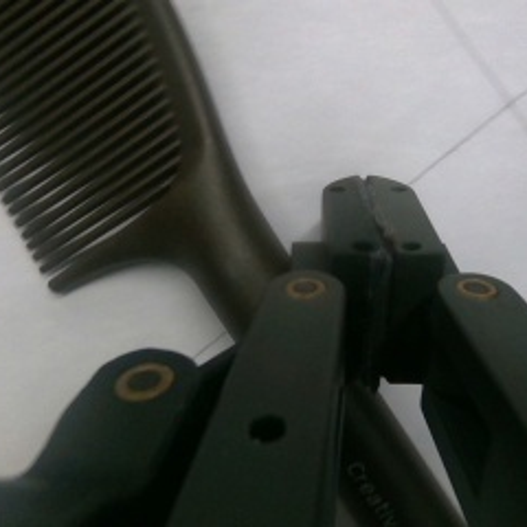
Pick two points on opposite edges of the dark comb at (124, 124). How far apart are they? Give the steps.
Real span ≈ 4.9 cm
Edge pixels: (3, 200), (201, 77)
Apparent span = √((201 - 3)² + (200 - 77)²) = 233 px
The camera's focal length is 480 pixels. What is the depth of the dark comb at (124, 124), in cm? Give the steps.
Distance from the camera = focal length × real span / apparent span = 480 × 4.9 / 233 = 10.1 cm
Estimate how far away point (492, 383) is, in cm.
6.1
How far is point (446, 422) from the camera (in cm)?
7.8
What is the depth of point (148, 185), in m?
0.093
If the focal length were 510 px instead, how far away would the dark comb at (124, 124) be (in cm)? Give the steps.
Distance from the camera = focal length × real span / apparent span = 510 × 4.9 / 233 = 10.7 cm
